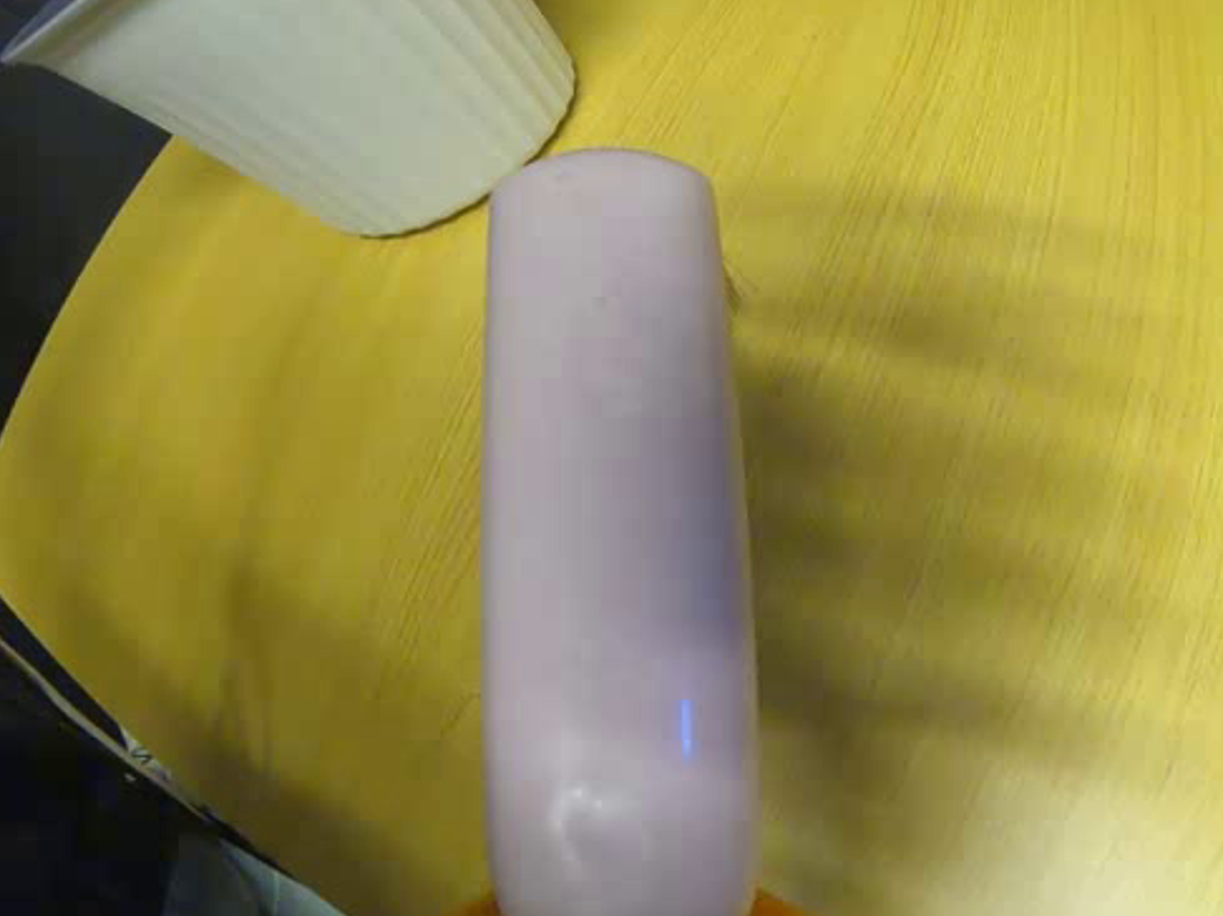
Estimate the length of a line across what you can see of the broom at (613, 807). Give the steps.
Physical size ≈ 3.3 cm
Edge pixels: (488, 811), (759, 803)
Size in pixels = √((759 - 488)² + (811 - 803)²) = 271 px
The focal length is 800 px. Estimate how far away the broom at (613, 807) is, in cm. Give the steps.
Depth = focal length × physical size / size in pixels = 800 × 3.3 / 271 = 9.7 cm
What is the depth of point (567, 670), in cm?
9.0
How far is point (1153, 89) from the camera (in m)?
0.211
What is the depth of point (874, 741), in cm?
23.6
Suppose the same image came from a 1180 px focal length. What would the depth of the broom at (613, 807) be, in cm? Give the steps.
Depth = focal length × physical size / size in pixels = 1180 × 3.3 / 271 = 14.4 cm
